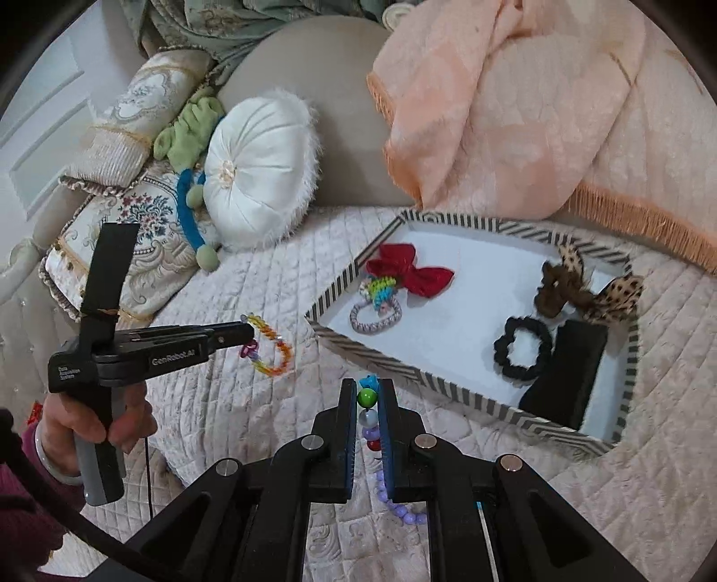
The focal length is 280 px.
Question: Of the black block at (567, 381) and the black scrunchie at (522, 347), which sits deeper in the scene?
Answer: The black scrunchie.

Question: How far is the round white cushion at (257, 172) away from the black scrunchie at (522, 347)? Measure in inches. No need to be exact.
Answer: 21 inches.

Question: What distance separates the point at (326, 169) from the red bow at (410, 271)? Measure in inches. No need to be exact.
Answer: 15 inches.

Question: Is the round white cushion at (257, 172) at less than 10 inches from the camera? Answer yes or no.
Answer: No.

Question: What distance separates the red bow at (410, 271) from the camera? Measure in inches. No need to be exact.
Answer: 12 inches.

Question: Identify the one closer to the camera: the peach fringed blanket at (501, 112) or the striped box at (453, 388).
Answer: The striped box.

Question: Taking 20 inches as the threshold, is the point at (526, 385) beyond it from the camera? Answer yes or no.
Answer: No.

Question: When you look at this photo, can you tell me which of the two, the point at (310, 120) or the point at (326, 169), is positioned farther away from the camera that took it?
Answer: The point at (326, 169).

